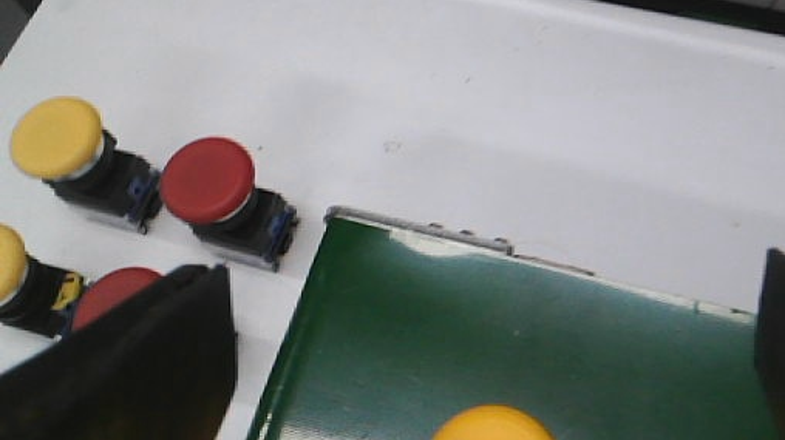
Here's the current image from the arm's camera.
**Question:** With pixel x growing to the right, is the x of the red button located at <207, 178> minus the x of the yellow button located at <56, 138> negative or positive?
**Answer:** positive

**Question:** Suppose the red button located at <207, 178> was accidentally set down in the yellow-capped button located at <11, 246>'s spot. To return it, should it go left or right in this view?
**Answer:** right

